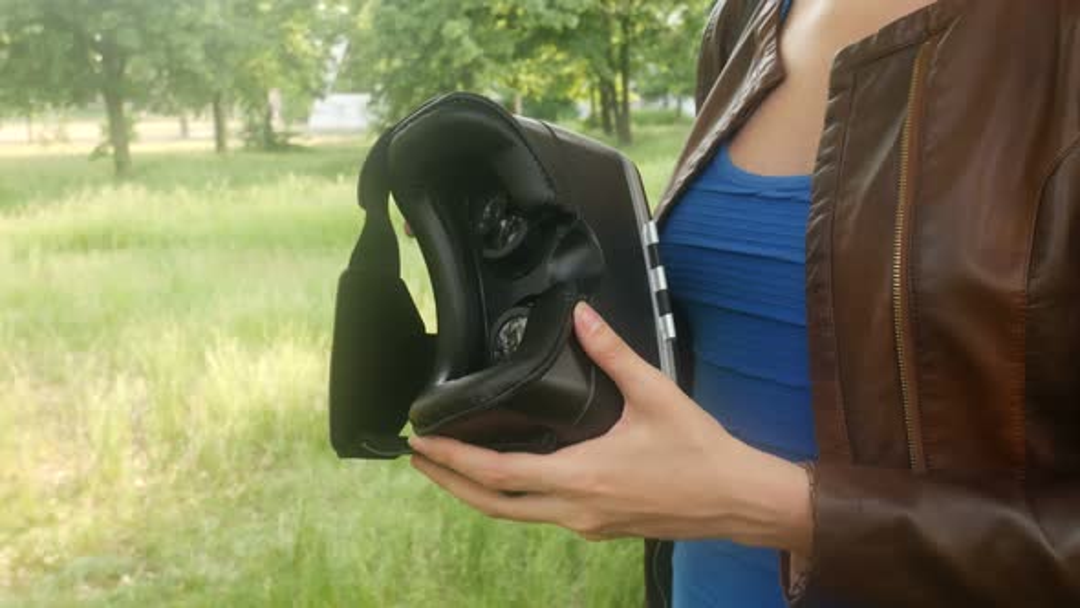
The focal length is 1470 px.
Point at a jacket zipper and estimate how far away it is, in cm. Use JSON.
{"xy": [901, 259], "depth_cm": 68.7}
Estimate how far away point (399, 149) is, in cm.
72.2
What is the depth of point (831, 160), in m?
0.73
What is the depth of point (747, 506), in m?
0.68
